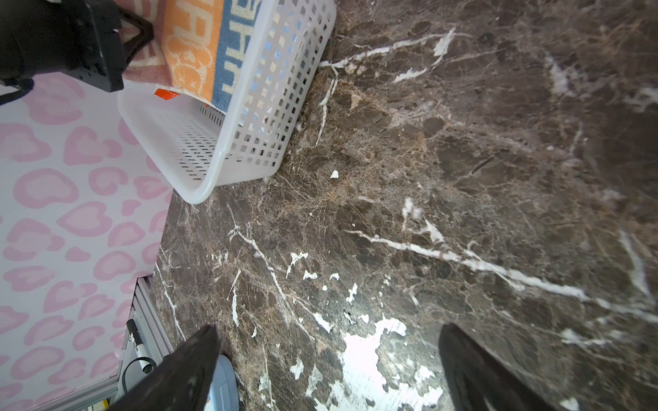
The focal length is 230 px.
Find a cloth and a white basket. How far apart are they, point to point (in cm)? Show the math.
Cloth: pixel (190, 62), depth ≈ 29.0 cm
White basket: pixel (204, 146), depth ≈ 32.4 cm
Offset in the image plane ≈ 9.1 cm
Depth offset = 32.4 − 29.0 = 3.4 cm
Straight-line distance = √(offset in the image plane² + depth offset²) = √(9.1² + 3.4²) = 9.7 cm
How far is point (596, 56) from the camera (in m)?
0.143
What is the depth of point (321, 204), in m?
0.259
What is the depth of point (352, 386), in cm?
22.6
